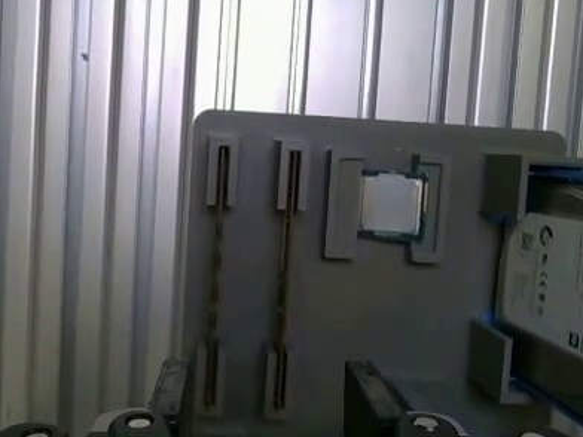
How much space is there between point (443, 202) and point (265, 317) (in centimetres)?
11.3

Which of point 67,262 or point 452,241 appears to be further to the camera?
point 452,241

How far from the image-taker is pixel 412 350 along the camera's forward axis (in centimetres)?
33.7

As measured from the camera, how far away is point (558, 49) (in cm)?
33.9

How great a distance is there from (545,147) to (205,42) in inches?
7.65

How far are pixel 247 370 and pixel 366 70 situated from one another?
17.6cm

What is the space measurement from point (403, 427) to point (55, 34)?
0.273 meters

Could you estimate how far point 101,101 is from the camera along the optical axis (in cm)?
30.5

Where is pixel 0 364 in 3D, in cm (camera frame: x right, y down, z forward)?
(-16.1, 8.1, 31.2)

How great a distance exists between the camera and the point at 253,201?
0.313 metres

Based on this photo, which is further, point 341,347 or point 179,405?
point 341,347

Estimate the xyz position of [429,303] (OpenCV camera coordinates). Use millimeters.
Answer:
(75, 47, 336)

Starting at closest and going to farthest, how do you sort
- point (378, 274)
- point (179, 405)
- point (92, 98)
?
point (179, 405), point (92, 98), point (378, 274)

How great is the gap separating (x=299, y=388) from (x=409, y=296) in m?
0.079

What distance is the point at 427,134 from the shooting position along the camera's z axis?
325mm

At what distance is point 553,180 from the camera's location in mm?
291

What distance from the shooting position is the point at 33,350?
31.4cm

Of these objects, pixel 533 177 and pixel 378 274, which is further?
pixel 378 274

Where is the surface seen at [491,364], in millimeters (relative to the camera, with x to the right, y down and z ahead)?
(102, 76, 319)

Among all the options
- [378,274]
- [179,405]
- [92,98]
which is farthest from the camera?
[378,274]

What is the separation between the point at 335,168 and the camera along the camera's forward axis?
0.311m

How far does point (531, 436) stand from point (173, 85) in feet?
0.818

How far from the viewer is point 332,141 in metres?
0.317
